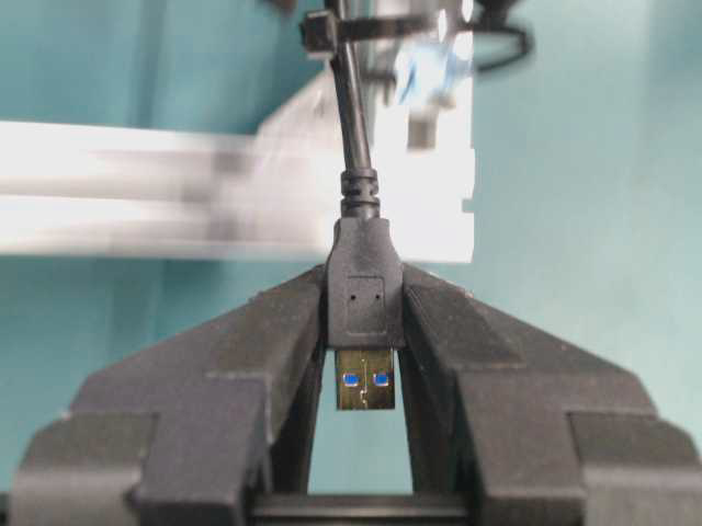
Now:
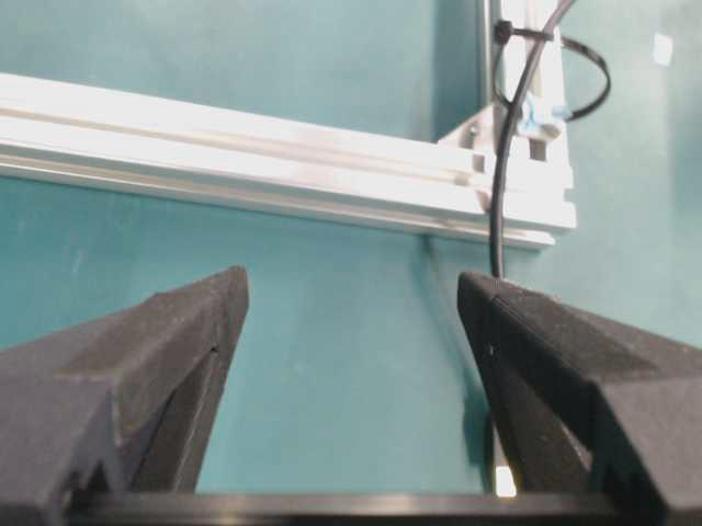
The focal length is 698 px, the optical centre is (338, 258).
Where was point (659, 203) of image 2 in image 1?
[615, 161]
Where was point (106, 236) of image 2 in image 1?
out of view
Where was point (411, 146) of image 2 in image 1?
[211, 154]
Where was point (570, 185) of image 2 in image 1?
[471, 190]
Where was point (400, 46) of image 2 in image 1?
out of view
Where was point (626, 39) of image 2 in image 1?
out of view
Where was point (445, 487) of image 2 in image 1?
out of view
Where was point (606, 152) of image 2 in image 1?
[542, 87]
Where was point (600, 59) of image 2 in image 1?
[515, 21]
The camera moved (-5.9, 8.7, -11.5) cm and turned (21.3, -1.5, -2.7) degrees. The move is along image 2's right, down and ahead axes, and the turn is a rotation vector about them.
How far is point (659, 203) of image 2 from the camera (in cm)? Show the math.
Same point in image 1: (615, 161)
Lens distortion: small
Corrected for the turn = (615, 161) rotated by (-21.3, 1.5, 2.7) degrees = (641, 439)
Shift in y = 439 - 203 = 236 px
Pixels from centre = 439 - 258 = 181 px
Depth = (focal length * move down - pixels from centre * move ahead) / shift = (698 * 8.7 - 181 * (-11.5)) / 236 = (6072.6 - (-2081.5)) / 236 = 8154.1 / 236 = 34.6 cm
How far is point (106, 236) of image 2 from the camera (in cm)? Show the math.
Same point in image 1: out of view, so can't triangulate
Estimated depth: about 28.0 cm
